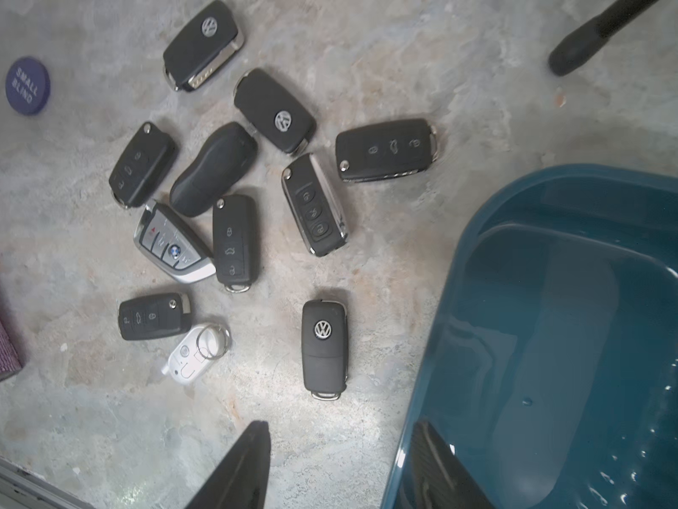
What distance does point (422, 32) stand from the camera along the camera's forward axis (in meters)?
0.214

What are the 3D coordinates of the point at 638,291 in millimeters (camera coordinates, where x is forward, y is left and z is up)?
(180, -190, -22)

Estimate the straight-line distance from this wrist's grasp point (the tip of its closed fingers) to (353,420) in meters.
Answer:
0.139

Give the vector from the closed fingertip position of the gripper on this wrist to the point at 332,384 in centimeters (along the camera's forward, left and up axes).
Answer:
(11.1, 0.5, -3.3)

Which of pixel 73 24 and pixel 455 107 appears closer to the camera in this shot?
pixel 455 107

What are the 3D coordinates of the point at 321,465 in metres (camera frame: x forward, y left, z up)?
(0.220, 0.014, -0.157)

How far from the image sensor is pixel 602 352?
184mm

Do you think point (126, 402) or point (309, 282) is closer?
point (309, 282)

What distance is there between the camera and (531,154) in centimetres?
19.7

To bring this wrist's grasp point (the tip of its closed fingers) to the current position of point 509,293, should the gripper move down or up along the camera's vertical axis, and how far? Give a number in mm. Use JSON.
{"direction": "up", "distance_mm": 30}

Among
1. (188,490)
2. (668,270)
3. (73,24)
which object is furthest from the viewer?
(73,24)

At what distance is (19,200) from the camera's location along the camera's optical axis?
0.943 feet

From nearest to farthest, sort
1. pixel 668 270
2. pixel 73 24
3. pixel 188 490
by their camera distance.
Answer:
pixel 668 270 < pixel 188 490 < pixel 73 24

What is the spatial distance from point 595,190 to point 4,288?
496 millimetres

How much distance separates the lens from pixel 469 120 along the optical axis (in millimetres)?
206

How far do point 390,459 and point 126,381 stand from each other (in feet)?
0.799

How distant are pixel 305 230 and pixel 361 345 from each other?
3.60 inches

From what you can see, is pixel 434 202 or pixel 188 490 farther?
pixel 188 490

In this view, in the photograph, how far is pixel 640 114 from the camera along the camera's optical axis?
185mm

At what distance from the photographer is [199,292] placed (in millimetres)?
246

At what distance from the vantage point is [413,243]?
0.210m

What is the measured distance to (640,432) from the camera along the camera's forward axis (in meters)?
0.178

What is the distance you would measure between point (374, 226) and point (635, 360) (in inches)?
7.36

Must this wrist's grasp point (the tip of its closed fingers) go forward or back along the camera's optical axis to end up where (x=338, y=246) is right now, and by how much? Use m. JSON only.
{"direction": "forward", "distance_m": 0.113}

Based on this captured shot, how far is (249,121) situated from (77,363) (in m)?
0.270

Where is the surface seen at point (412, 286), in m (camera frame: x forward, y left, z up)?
(0.209, -0.054, -0.023)

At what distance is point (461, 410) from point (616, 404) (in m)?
0.097
